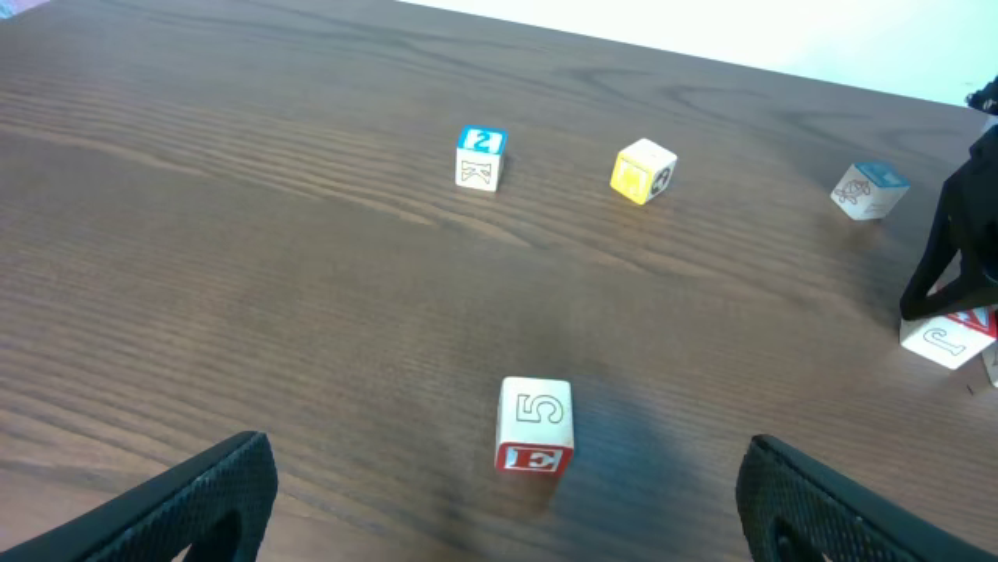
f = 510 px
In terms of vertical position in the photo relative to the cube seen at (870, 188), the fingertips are further down.
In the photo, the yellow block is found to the right of the gripper.
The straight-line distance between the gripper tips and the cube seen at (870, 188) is 380 millimeters.
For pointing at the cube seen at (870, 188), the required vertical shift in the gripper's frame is down.
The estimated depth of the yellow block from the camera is 350 millimeters.
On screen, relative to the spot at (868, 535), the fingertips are higher.
